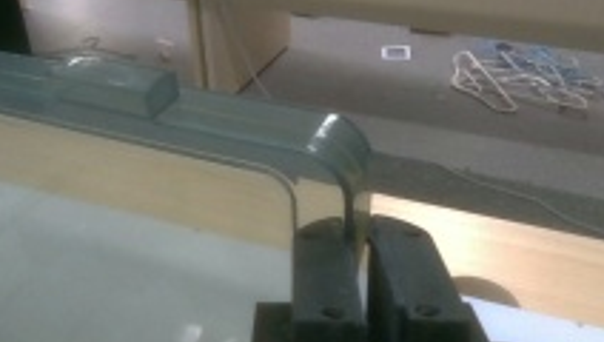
How much farther from the camera is the point at (292,98) than the point at (585,269)? Answer in a sentence. Answer: The extra depth of the point at (292,98) over the point at (585,269) is 1.61 metres.
In terms of distance from the camera, does the point at (500,72) exceed the point at (574,195)? Answer: yep
Give me the depth of the point at (357,15). Answer in a sentence. Answer: The point at (357,15) appears at a camera distance of 1.59 metres.
Looking at this photo, is the point at (537,72) farther from the camera than the point at (115,7)? Answer: nope
How long would a straight line from the point at (292,98) to the point at (537,72) be? Answer in a sentence. Answer: Between the point at (292,98) and the point at (537,72), the distance is 0.83 metres.
